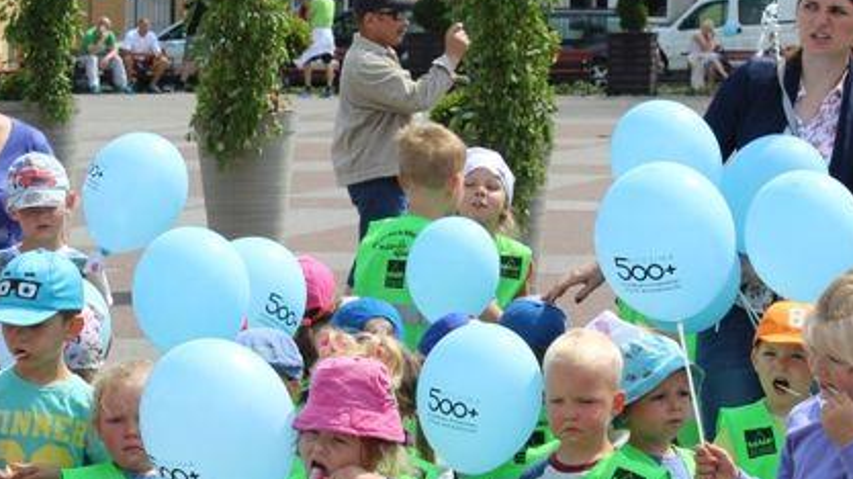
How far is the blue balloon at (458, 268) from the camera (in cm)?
716.4
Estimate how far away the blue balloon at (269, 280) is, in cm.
692.2
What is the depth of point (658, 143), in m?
7.594
